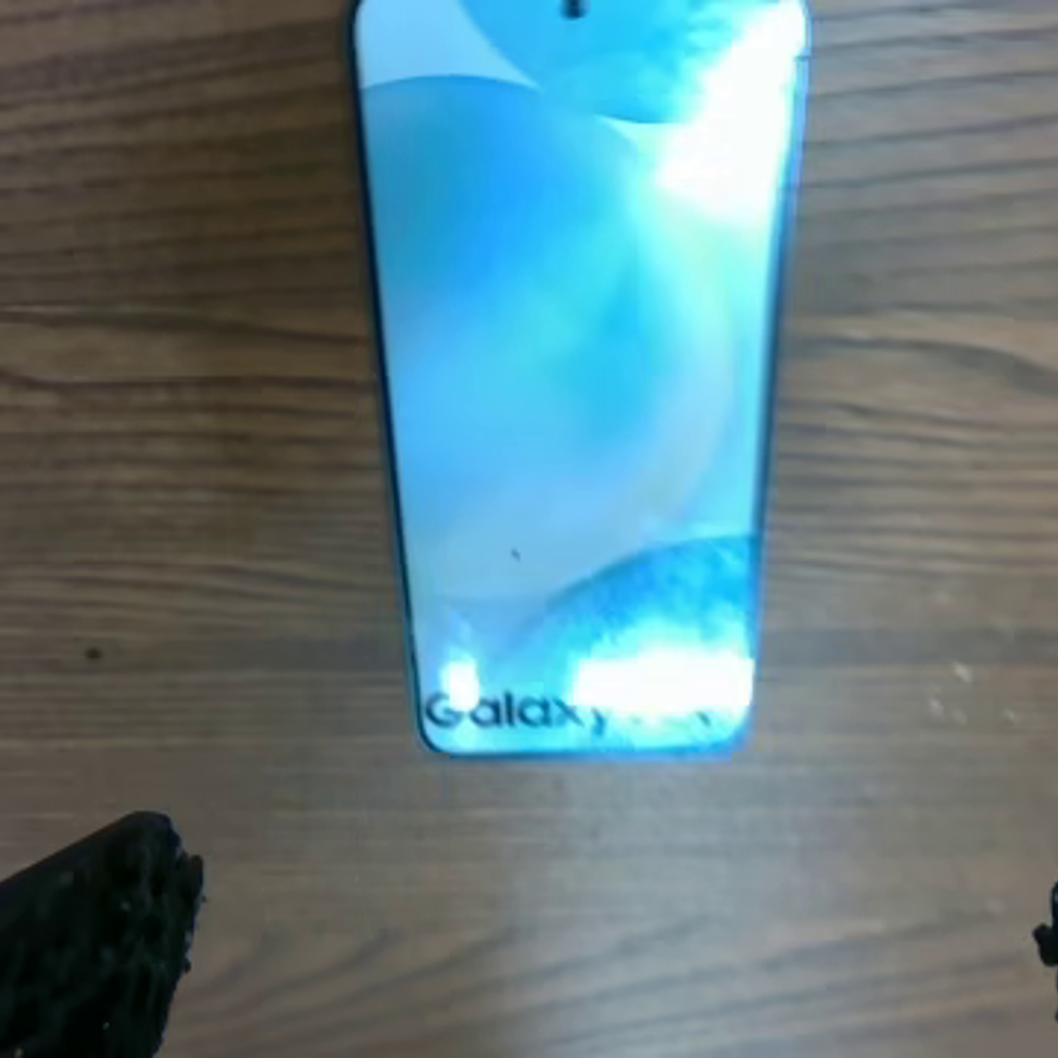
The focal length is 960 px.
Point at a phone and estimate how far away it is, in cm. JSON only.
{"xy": [574, 121], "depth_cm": 16.2}
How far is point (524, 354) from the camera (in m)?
0.18
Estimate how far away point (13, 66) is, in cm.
16.1
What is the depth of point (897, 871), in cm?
25.4
